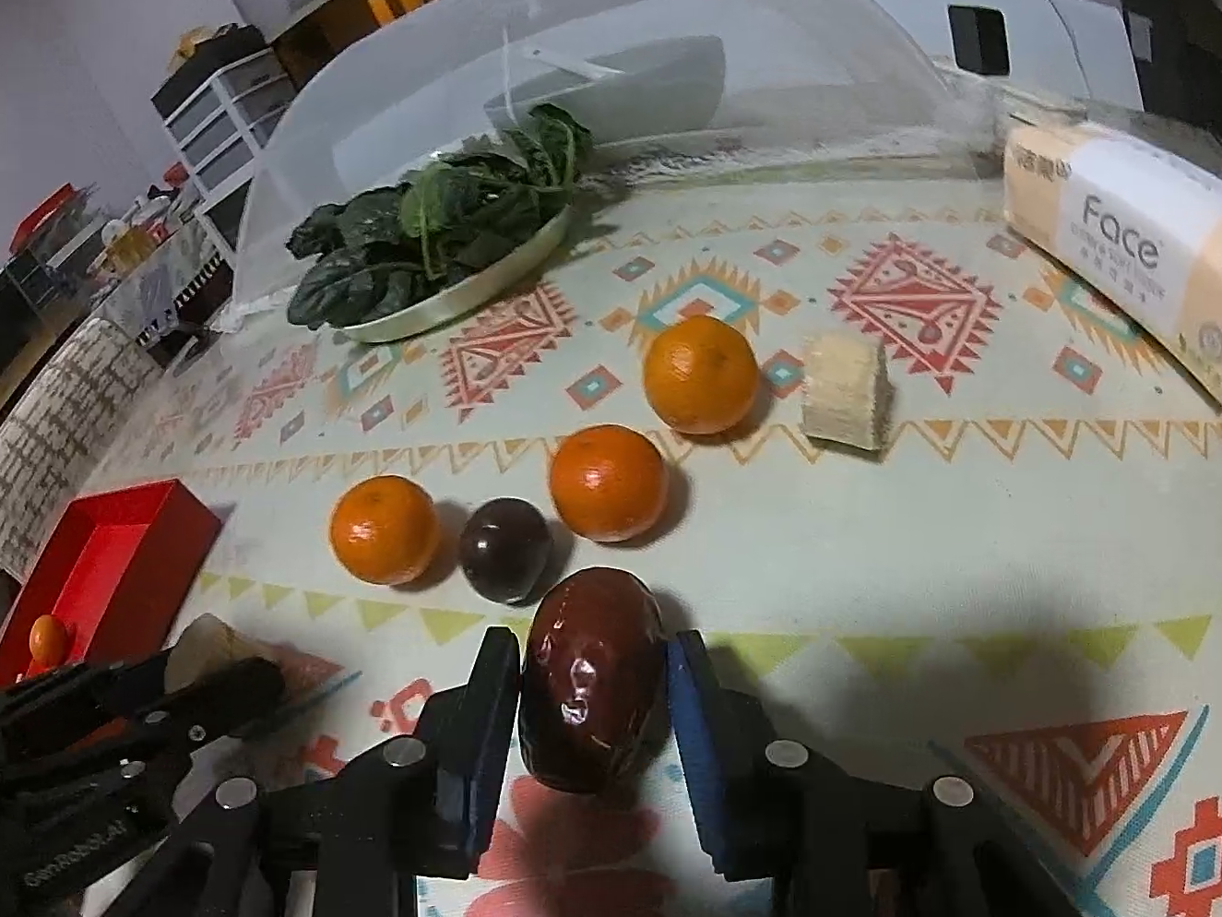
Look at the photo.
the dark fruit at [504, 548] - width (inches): 1.0
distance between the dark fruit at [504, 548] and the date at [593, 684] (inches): 2.1
